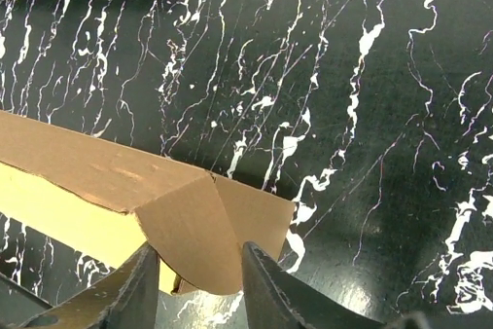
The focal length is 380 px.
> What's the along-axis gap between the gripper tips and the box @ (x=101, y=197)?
23mm
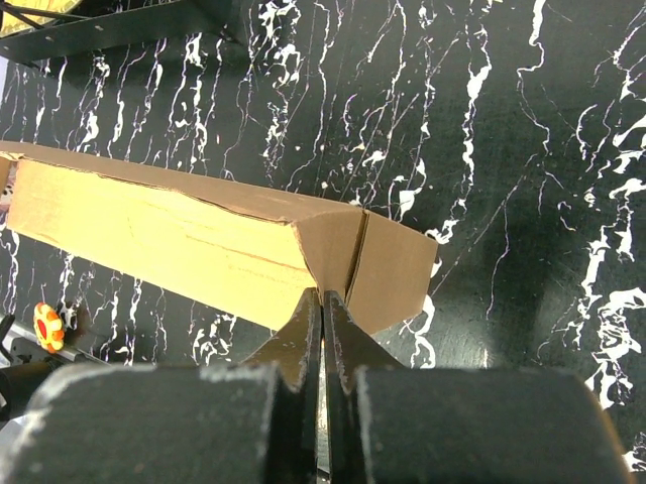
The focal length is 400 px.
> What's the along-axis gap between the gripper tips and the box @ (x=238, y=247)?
38mm
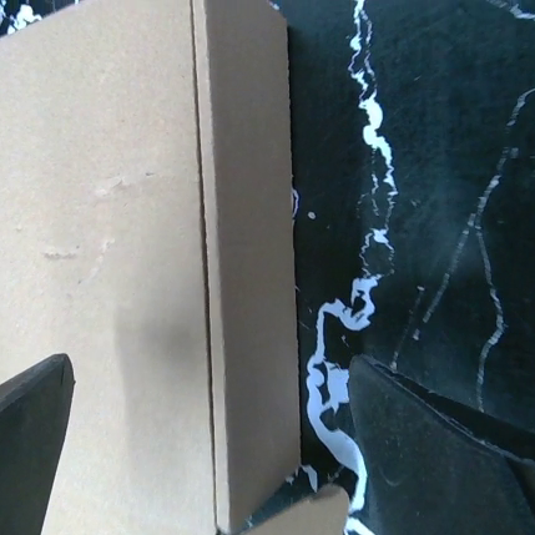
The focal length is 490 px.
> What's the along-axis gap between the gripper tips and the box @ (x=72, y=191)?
64mm
